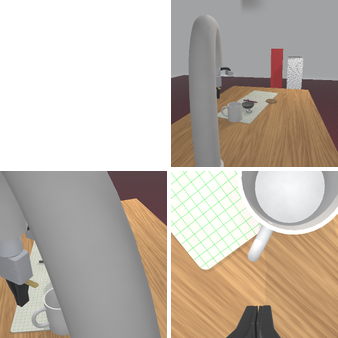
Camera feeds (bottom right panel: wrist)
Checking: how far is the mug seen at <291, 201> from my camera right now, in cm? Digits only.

23

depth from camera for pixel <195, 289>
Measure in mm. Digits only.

271

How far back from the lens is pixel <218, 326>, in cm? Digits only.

28

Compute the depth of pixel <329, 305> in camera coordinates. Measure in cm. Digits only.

26

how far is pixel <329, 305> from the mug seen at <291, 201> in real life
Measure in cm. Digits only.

13

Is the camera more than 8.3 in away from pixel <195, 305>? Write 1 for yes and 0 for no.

1

